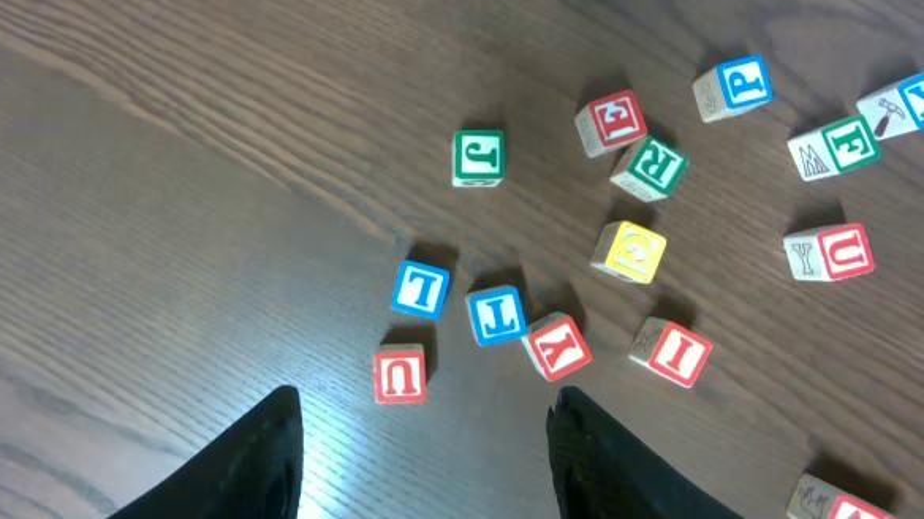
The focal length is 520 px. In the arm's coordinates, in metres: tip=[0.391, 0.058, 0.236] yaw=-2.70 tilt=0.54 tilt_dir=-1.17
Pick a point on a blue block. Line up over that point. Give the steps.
Blue block: pixel (423, 280)
Going straight down, the gripper lands at: (410, 316)
Error right in the picture ≈ 0.007 m
Error up in the picture ≈ 0.024 m
Picture right, in the arm's axes = (cos(yaw), sin(yaw)) = (cos(-2.70), sin(-2.70)) = (-0.904, -0.427)
Picture up, in the arm's axes = (-sin(yaw), cos(yaw)) = (0.427, -0.904)
Move = error right × picture right + error up × picture up = 0.007 × (-0.904, -0.427) + 0.024 × (0.427, -0.904) = (0.004, -0.025) m
New position = tip + move = (0.391, 0.058) + (0.004, -0.025) = (0.395, 0.033) m
Length of the move = √(0.004² + (-0.025)²) = 0.025 m
Lined up before moving (within 0.02 m)? 0.025 ≥ 0.02, so no
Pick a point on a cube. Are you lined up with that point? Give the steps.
Cube: pixel (731, 89)
Going straight down, the gripper lands at: (410, 316)
Error right in the picture ≈ 0.198 m
Error up in the picture ≈ 0.144 m
Picture right, in the arm's axes = (cos(yaw), sin(yaw)) = (cos(-2.70), sin(-2.70)) = (-0.904, -0.427)
Picture up, in the arm's axes = (-sin(yaw), cos(yaw)) = (0.427, -0.904)
Move = error right × picture right + error up × picture up = 0.198 × (-0.904, -0.427) + 0.144 × (0.427, -0.904) = (-0.118, -0.215) m
New position = tip + move = (0.391, 0.058) + (-0.118, -0.215) = (0.273, -0.157) m
Length of the move = √((-0.118)² + (-0.215)²) = 0.245 m
Lined up (within 0.02 m)? 0.245 ≥ 0.02, so no
